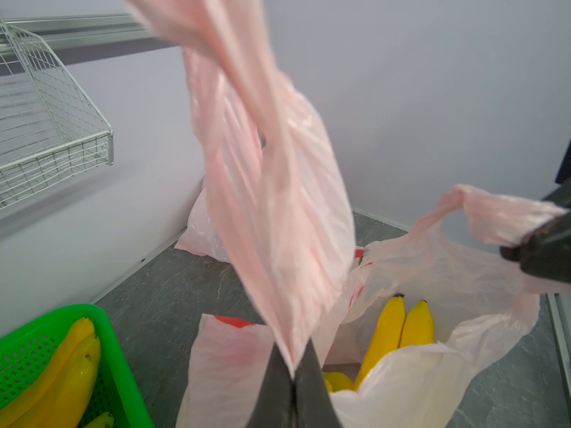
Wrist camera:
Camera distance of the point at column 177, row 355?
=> 0.384m.
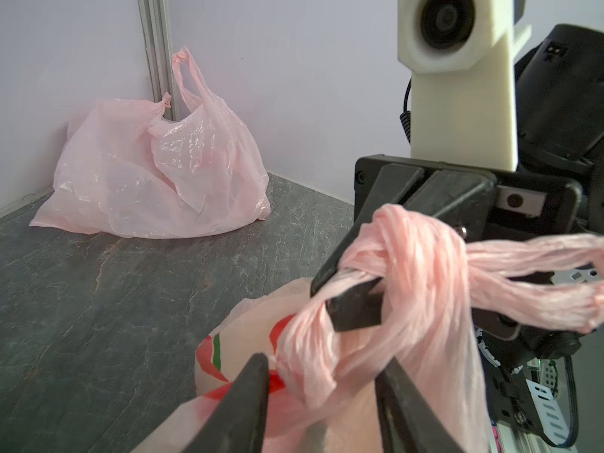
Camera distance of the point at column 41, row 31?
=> 0.390m.
